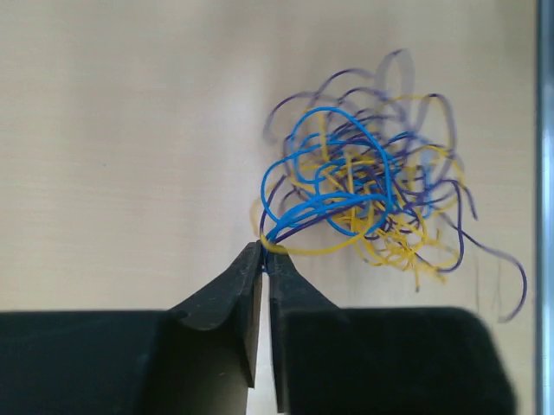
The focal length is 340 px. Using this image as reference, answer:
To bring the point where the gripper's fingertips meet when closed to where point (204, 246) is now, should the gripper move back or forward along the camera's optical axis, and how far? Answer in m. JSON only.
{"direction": "forward", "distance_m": 0.110}

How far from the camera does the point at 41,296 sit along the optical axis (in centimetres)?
25.8

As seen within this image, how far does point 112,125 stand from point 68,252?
0.106 meters

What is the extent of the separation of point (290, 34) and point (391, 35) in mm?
82

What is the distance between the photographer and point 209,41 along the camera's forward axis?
27.4cm

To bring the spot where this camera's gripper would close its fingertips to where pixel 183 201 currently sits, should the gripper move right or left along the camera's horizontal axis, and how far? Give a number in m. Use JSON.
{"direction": "left", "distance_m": 0.068}

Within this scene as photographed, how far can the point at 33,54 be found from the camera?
10.93 inches

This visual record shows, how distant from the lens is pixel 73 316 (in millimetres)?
34

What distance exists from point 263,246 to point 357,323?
4.17 inches

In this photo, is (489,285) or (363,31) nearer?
(489,285)

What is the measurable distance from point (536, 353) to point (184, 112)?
321mm

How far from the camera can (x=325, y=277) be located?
0.254 m

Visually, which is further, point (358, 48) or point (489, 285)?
point (358, 48)

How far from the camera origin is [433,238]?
254mm

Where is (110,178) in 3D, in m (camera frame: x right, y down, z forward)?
(-0.134, -0.027, 0.266)

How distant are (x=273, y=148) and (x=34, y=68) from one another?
210mm

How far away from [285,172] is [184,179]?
0.258 feet

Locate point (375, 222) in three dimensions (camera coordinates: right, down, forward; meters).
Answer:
(0.070, 0.007, 0.246)

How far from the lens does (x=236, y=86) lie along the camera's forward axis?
0.270 m

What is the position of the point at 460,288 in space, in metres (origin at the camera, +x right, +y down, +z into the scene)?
(0.135, 0.057, 0.251)

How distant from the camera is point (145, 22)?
10.93 inches

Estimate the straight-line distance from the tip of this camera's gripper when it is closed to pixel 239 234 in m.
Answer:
0.112

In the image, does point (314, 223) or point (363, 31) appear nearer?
point (314, 223)

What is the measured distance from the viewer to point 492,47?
0.267m

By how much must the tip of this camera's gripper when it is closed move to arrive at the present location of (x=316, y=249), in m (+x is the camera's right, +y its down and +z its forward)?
(0.034, 0.012, 0.107)
